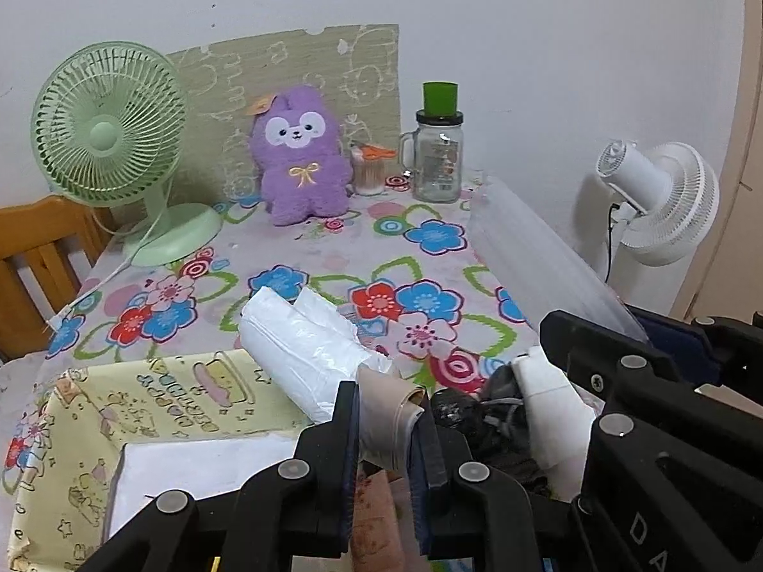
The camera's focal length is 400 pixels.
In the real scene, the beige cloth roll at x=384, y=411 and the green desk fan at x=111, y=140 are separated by 17 in, point to point.
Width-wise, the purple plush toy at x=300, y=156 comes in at 5 in.
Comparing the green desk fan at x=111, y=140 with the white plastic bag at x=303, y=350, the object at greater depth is the green desk fan.
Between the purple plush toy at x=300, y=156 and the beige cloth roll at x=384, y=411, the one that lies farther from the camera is the purple plush toy.
